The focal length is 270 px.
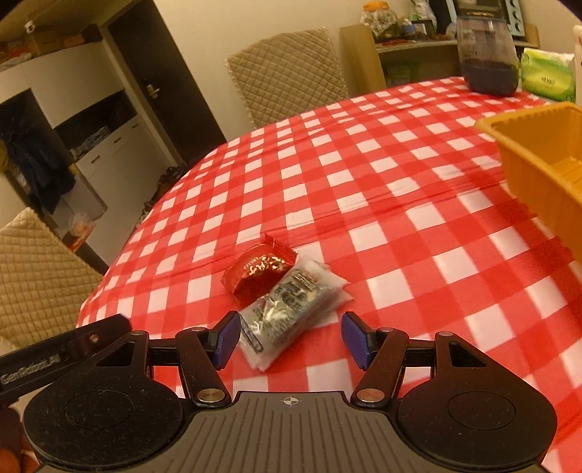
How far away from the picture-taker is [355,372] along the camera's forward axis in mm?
151

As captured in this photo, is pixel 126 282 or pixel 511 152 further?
pixel 126 282

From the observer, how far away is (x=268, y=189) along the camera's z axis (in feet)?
1.109

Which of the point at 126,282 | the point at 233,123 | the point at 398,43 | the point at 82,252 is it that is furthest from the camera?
the point at 82,252

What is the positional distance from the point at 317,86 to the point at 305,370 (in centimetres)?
106.8

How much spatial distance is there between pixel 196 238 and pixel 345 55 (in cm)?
117.6

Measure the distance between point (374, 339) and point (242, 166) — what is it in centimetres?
37.3

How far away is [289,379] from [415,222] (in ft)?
0.524

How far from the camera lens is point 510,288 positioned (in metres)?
0.141

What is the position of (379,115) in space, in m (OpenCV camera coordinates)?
(0.144, -0.219, 0.382)

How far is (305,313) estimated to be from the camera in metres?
0.172

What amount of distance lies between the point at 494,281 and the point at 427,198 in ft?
0.339

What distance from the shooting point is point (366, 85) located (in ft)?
3.184

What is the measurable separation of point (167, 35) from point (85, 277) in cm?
262.1

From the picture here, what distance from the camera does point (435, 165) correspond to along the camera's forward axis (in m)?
0.254

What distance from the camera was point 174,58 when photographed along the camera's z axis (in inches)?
81.95

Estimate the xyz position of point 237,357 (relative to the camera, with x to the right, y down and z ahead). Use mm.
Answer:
(-39, 78, 188)

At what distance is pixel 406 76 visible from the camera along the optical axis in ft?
3.376

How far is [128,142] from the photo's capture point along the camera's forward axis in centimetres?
214.0

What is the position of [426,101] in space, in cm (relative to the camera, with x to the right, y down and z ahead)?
(23.6, -26.0, 37.7)

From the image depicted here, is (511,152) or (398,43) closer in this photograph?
(511,152)

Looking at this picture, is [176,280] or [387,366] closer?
[387,366]

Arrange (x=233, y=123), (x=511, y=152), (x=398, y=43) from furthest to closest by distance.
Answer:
(x=233, y=123) → (x=398, y=43) → (x=511, y=152)
